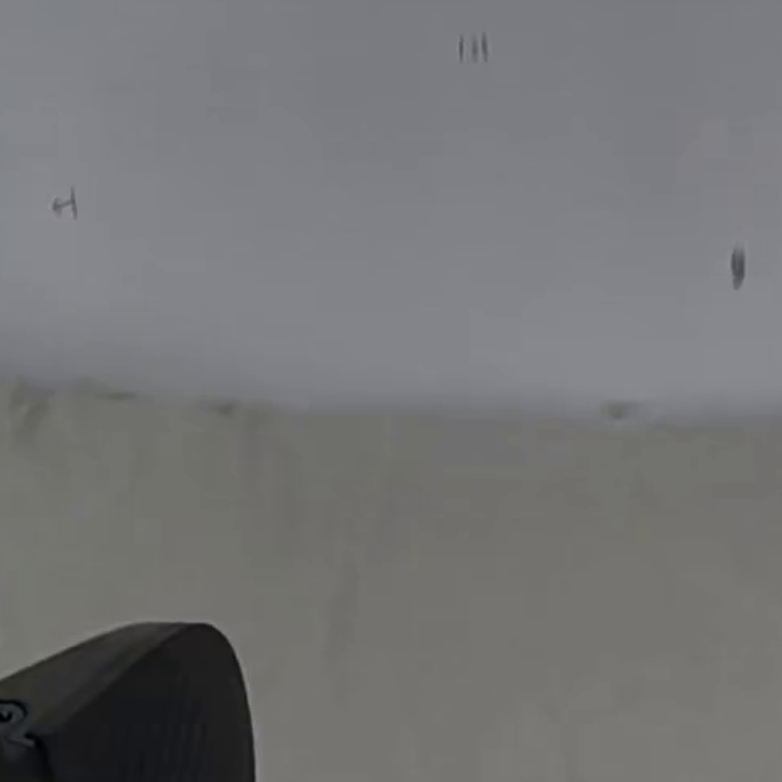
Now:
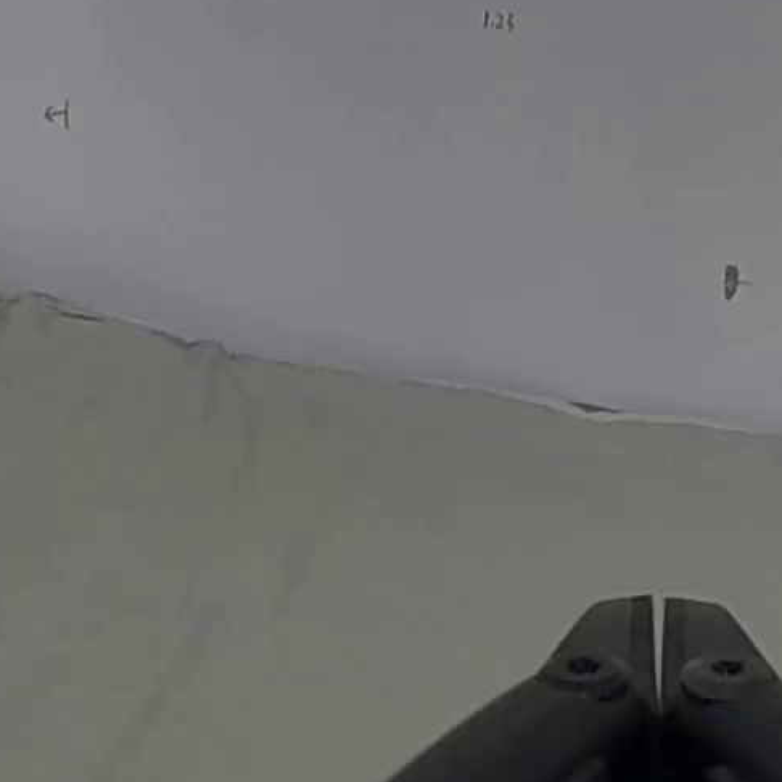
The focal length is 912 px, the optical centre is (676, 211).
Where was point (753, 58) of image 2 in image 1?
[727, 46]
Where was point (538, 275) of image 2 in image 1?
[550, 289]
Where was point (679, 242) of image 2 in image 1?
[682, 236]
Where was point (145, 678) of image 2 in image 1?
hidden
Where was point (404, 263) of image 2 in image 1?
[419, 296]
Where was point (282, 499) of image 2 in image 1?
[329, 544]
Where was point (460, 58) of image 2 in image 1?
[442, 90]
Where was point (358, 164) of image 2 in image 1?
[360, 208]
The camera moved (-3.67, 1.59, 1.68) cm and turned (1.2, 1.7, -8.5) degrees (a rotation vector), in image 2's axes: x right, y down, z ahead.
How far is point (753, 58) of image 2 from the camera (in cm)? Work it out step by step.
In image 1: (727, 46)
Lens distortion: small
With the camera's turn undone = (727, 46) rotated by (-1.2, -1.7, 8.5) degrees = (722, 73)
Disparity in x = 722 - 753 = -31 px
Pixels from centre = 722 - 676 = 46 px
Depth = (focal length · move right - pixels from centre · move ahead) / disparity = (912 · (-3.67) - 46 · 1.68) / (-31) = (-3347.04 - 77.28) / (-31) = -3424.32 / (-31) = 110.5 cm
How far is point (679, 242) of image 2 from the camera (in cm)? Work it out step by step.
In image 1: (682, 236)
Lens distortion: small
With the camera's turn undone = (682, 236) rotated by (-1.2, -1.7, 8.5) degrees = (650, 254)
Disparity in x = 650 - 679 = -29 px
Pixels from centre = 650 - 676 = -26 px
Depth = (focal length · move right - pixels from centre · move ahead) / disparity = (912 · (-3.67) - (-26) · 1.68) / (-29) = (-3347.04 - (-43.68)) / (-29) = -3303.36 / (-29) = 113.9 cm
